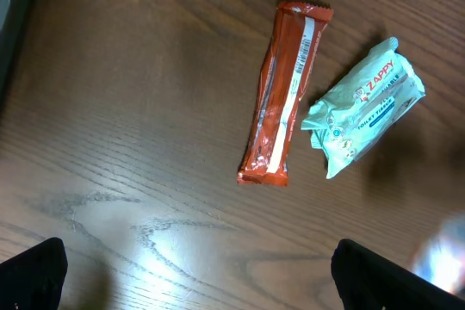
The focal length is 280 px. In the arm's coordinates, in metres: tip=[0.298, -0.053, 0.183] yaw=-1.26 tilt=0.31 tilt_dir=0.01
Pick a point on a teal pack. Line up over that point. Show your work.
Teal pack: pixel (379, 90)
Going straight down, the gripper lands at: (179, 158)
Gap right in the image ≈ 0.180 m
Gap up in the image ≈ 0.068 m
Image right, in the arm's axes = (cos(yaw), sin(yaw)) = (cos(-1.26), sin(-1.26)) = (0.306, -0.952)
Image up, in the arm's axes = (-sin(yaw), cos(yaw)) = (0.952, 0.306)
Move = gap right × image right + gap up × image up = 0.180 × (0.306, -0.952) + 0.068 × (0.952, 0.306) = (0.120, -0.151) m
New position = tip + move = (0.298, -0.053) + (0.120, -0.151) = (0.418, -0.204) m
Distance to move = √(0.120² + (-0.151)²) = 0.193 m
Lined up before the move (within 0.02 m)? 0.193 ≥ 0.02, so no
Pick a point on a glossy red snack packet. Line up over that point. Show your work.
Glossy red snack packet: pixel (302, 17)
Going straight down, the gripper lands at: (179, 158)
Gap right in the image ≈ 0.111 m
Gap up in the image ≈ 0.134 m
Image right, in the arm's axes = (cos(yaw), sin(yaw)) = (cos(-1.26), sin(-1.26)) = (0.306, -0.952)
Image up, in the arm's axes = (-sin(yaw), cos(yaw)) = (0.952, 0.306)
Move = gap right × image right + gap up × image up = 0.111 × (0.306, -0.952) + 0.134 × (0.952, 0.306) = (0.162, -0.065) m
New position = tip + move = (0.298, -0.053) + (0.162, -0.065) = (0.460, -0.118) m
Distance to move = √(0.162² + (-0.065)²) = 0.175 m
Lined up before the move (within 0.02 m)? 0.175 ≥ 0.02, so no
